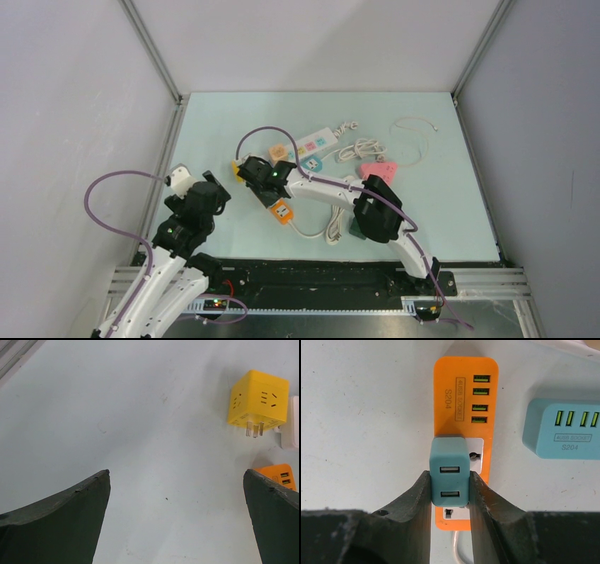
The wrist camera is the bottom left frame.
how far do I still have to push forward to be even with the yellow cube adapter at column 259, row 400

The yellow cube adapter at column 259, row 400: 14.4 centimetres.

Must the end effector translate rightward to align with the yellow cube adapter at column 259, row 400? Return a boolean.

True

